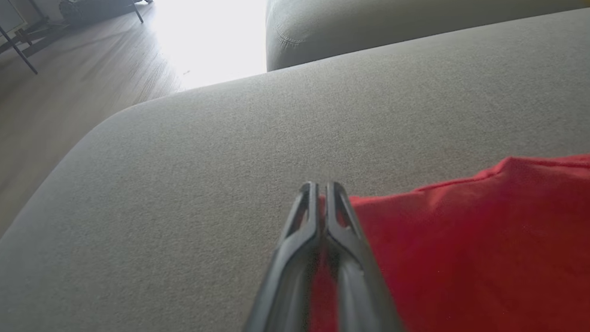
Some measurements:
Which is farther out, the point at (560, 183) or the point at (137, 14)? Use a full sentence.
Of the point at (560, 183) and the point at (137, 14), the camera is farther from the point at (137, 14).
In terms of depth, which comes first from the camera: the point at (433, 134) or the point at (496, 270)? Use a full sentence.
Looking at the point at (433, 134) and the point at (496, 270), the camera sits closer to the point at (496, 270).
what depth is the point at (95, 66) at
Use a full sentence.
The z-distance from the camera to the point at (95, 66) is 1.508 m.
